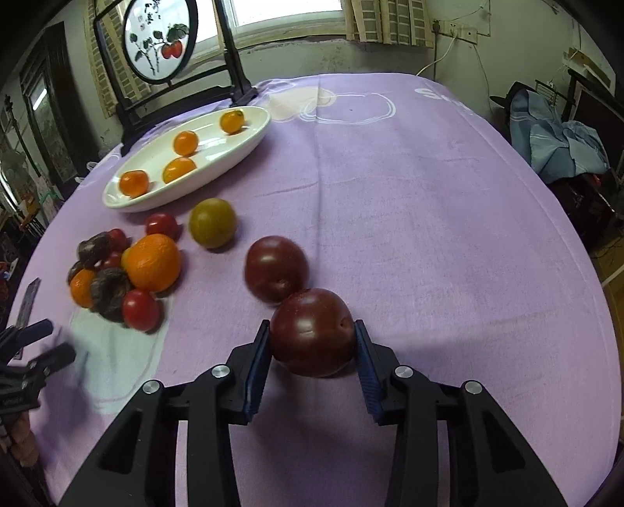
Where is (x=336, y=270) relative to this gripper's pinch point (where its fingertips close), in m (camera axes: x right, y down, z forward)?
(0.014, -0.033, 0.024)

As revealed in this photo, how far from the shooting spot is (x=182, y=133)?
272 millimetres

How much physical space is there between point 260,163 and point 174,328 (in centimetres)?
19.3

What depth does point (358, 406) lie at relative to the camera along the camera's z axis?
0.103 m

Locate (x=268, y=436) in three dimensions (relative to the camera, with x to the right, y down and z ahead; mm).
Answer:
(-23, 87, 98)

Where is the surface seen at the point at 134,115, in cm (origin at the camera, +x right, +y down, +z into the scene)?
(-49.4, -41.6, 42.5)

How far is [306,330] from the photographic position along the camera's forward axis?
9.5 centimetres

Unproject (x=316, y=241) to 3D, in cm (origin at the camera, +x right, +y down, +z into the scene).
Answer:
(0.2, -1.7, 17.0)

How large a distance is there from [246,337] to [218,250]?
0.078 meters

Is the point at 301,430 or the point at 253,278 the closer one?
the point at 301,430

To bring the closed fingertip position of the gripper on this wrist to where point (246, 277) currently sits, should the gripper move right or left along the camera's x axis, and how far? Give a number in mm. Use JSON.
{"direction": "left", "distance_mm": 38}

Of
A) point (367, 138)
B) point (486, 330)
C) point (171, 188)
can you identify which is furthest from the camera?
point (367, 138)

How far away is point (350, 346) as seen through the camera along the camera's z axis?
9.9 cm

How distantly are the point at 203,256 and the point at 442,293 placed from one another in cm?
17.4

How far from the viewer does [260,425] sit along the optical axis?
0.103 m

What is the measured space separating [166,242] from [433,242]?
0.621 ft

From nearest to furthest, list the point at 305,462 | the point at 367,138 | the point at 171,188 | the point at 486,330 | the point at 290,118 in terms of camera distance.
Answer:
1. the point at 305,462
2. the point at 486,330
3. the point at 171,188
4. the point at 367,138
5. the point at 290,118

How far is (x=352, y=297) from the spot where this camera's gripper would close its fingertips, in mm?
30

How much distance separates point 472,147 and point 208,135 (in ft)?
1.263

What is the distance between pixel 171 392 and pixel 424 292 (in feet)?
0.450

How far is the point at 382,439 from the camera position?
0.091 metres

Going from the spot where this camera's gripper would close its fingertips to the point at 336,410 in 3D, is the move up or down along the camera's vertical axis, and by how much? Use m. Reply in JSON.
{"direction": "down", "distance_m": 0.035}

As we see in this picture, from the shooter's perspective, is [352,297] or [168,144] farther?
[168,144]

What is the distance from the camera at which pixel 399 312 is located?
12.9 cm

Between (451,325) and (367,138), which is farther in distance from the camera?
(367,138)

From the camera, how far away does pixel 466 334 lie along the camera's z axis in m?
0.113

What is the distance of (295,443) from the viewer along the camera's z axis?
9.5cm
